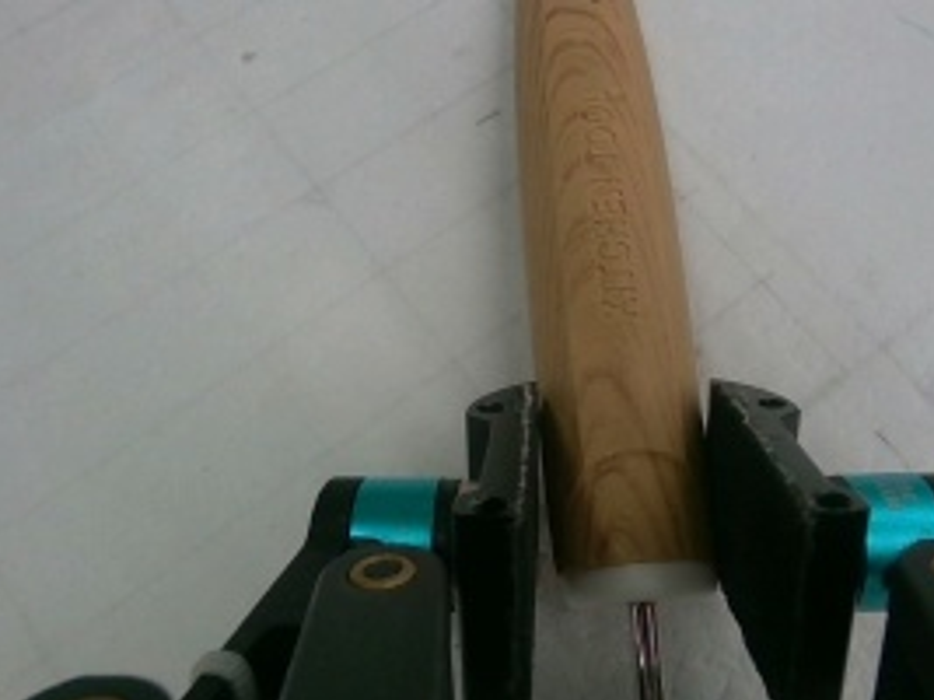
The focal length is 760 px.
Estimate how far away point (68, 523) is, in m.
0.113
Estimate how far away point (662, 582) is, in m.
0.089
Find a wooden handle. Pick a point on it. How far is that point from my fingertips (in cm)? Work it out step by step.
Where the fingertips would meet: at (604, 477), depth ~ 11.2 cm
Wooden handle: at (610, 309), depth ~ 9.5 cm
Ahead = object depth - fingertip depth = 9.5 - 11.2 = -1.7 cm
Right of the fingertips ~ -0.1 cm
Down from the fingertips ~ -2.2 cm
Straight-line distance = sqrt(ahead**2 + right**2 + down**2) = sqrt((-1.7)**2 + (-0.1)**2 + (-2.2)**2) = 2.8 cm
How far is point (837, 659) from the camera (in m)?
0.074
